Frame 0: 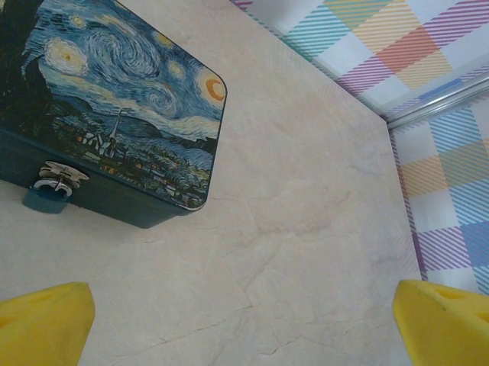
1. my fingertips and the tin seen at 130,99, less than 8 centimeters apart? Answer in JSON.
{"answer": false}
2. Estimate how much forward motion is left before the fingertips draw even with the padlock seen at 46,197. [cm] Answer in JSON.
{"answer_cm": 9.9}
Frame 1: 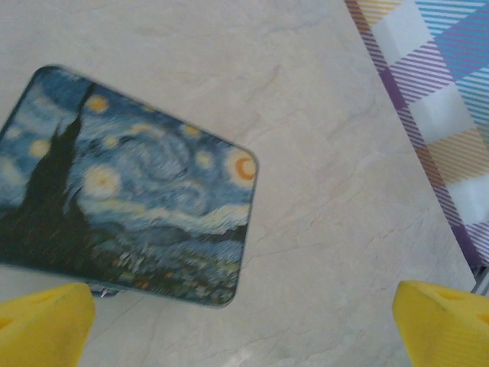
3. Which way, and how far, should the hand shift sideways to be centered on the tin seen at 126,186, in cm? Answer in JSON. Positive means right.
{"right_cm": -7.7}
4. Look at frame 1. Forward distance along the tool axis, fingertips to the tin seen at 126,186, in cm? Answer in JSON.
{"answer_cm": 11.3}
